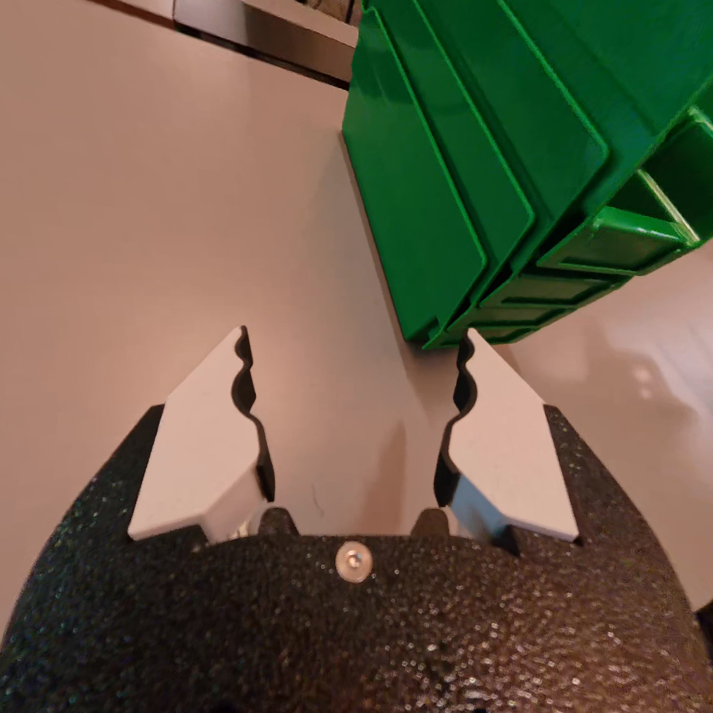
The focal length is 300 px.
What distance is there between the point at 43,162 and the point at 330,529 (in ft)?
0.97

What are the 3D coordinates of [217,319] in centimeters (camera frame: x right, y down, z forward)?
(-9.1, -2.4, 19.6)

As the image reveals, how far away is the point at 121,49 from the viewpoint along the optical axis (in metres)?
0.26

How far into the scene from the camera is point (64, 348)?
16.0cm

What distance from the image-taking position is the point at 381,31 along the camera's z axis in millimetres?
221

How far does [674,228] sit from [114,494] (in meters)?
0.24

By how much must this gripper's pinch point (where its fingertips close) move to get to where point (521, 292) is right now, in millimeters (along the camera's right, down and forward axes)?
(90, -20, 10)

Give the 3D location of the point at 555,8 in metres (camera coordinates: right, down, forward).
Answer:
(0.078, -0.136, 0.117)

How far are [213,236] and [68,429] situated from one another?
0.15m

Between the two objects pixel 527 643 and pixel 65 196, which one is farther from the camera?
pixel 65 196

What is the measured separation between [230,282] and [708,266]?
2.818 feet

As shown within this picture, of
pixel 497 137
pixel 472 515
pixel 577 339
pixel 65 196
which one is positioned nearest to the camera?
pixel 472 515

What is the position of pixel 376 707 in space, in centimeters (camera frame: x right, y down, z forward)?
(0.2, 4.3, 3.7)

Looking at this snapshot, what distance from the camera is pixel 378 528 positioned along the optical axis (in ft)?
0.59

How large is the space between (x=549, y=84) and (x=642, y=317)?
1.377 ft

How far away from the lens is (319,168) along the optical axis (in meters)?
0.29

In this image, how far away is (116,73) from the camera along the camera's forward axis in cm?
24.9

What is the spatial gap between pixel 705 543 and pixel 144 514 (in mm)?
436

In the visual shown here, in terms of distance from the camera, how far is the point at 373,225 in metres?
0.27

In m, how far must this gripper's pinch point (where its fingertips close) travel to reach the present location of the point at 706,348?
0.58

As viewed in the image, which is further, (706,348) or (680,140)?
(706,348)

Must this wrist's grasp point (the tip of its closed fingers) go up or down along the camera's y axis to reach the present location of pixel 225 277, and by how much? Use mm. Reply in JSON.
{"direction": "up", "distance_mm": 41}

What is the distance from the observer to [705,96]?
0.14 metres

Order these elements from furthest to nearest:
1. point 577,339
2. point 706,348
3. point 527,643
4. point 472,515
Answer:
point 706,348 > point 577,339 > point 472,515 > point 527,643

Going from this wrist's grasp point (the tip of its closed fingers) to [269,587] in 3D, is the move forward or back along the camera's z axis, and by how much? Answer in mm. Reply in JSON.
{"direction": "back", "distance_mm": 106}

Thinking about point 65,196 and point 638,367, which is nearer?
point 65,196

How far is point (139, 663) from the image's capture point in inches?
1.56
